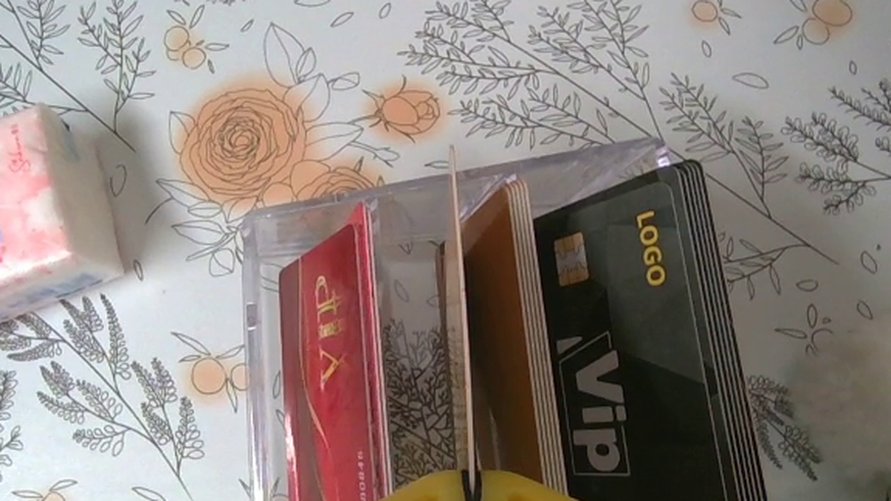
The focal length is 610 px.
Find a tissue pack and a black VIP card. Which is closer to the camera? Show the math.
Tissue pack: pixel (37, 216), depth ≈ 17.0 cm
Black VIP card: pixel (637, 391), depth ≈ 12.4 cm
Compare the depths: 12.4 < 17.0
Answer: black VIP card
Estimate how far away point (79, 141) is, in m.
0.193
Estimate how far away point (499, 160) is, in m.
0.198
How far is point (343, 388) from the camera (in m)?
0.146
